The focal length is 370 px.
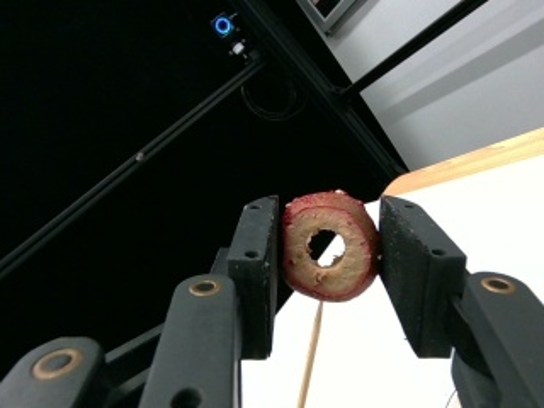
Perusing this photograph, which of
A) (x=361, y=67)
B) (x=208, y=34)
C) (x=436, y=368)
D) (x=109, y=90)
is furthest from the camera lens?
(x=361, y=67)

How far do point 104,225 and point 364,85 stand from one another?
973mm

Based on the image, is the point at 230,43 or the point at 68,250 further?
the point at 230,43

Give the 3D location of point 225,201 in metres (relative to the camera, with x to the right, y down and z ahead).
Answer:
(-0.159, -0.009, 1.298)

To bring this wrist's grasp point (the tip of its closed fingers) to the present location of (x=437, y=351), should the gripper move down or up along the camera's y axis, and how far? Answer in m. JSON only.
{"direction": "down", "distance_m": 0.024}

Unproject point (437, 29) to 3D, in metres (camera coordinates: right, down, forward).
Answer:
(0.470, -0.495, 1.010)

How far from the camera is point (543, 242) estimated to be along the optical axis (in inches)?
10.35

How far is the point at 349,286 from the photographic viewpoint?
3.62 inches

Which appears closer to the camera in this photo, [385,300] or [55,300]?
[385,300]

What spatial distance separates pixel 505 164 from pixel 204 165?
1.020 metres

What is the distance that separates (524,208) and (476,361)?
31.0 centimetres

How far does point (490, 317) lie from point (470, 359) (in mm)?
12

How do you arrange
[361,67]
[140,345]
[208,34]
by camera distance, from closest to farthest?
[140,345]
[208,34]
[361,67]

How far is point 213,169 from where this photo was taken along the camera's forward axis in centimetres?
129.7

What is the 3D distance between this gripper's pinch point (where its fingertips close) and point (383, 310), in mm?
272

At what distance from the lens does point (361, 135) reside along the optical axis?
56.36 inches

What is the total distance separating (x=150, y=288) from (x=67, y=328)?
0.771 feet

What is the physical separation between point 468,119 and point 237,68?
985 millimetres

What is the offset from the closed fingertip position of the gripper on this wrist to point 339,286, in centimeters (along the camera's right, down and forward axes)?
(0.0, 1.4, -1.9)

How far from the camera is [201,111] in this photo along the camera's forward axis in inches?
50.91

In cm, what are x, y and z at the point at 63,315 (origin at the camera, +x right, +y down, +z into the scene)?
(-57.2, 30.7, 105.7)

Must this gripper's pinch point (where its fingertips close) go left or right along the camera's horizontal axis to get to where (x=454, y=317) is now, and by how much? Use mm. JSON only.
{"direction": "right", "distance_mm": 17}

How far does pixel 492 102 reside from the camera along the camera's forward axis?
1.408m

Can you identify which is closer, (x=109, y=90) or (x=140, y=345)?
(x=140, y=345)

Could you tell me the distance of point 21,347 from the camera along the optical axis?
101.1 centimetres

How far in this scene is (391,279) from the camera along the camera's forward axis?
0.089 m

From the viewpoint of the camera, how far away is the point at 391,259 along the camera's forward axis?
89mm
